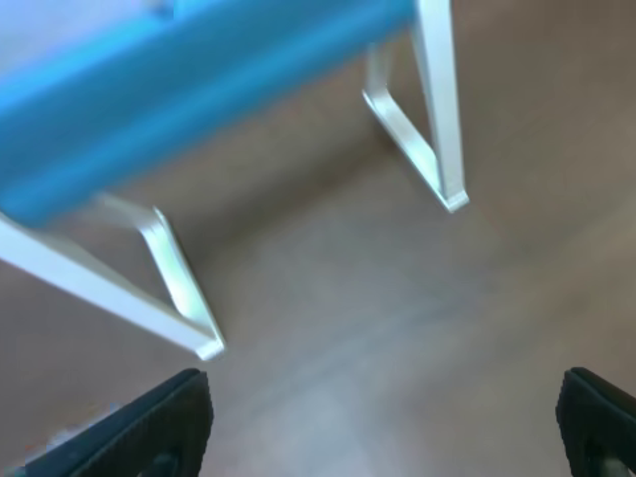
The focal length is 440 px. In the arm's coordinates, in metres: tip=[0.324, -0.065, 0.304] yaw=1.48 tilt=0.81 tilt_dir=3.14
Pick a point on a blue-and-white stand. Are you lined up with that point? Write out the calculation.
Blue-and-white stand: at (188, 66)
Going straight down, the gripper lands at: (416, 382)
Offset right in the picture ≈ -0.114 m
Offset up in the picture ≈ 0.154 m
Picture right, in the arm's axes = (cos(yaw), sin(yaw)) = (cos(1.48), sin(1.48)) = (0.091, 0.996)
Picture up, in the arm's axes = (-sin(yaw), cos(yaw)) = (-0.996, 0.091)
Move = offset right × picture right + offset up × picture up = -0.114 × (0.091, 0.996) + 0.154 × (-0.996, 0.091) = (-0.164, -0.100) m
New position = tip + move = (0.324, -0.065) + (-0.164, -0.100) = (0.160, -0.165) m
Length of the move = √((-0.164)² + (-0.100)²) = 0.192 m
Lined up (within 0.02 m)? 0.192 ≥ 0.02, so no
